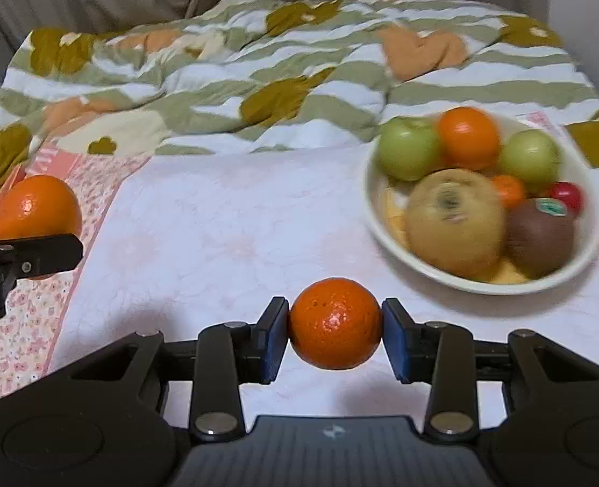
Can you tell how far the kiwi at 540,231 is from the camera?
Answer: 23.2 centimeters.
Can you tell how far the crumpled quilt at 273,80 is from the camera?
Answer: 83.0 centimeters.
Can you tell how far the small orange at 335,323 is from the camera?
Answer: 12.7 centimeters.
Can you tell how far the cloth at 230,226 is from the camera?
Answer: 33.6 centimeters.
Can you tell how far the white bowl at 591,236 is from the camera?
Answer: 23.4 centimeters.
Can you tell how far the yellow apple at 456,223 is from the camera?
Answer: 22.5 centimeters.
